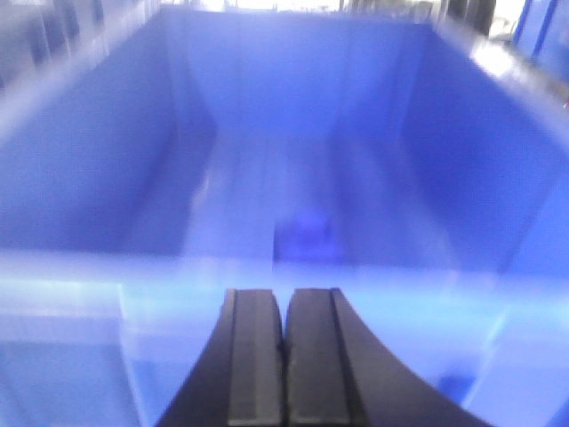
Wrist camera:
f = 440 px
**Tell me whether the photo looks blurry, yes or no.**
Yes, the photo looks blurry.

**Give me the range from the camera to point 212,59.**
552 mm.

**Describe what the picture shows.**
A blurry close view looks into a large blue bin with a small dark blue object inside, with dark gripper fingers in front of it.

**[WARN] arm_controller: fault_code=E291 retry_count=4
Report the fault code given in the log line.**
E291

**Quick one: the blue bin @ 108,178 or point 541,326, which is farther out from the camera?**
The blue bin @ 108,178.

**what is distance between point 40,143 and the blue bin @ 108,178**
101 mm.

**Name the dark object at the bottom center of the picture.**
It is a pair of dark gripper fingers.

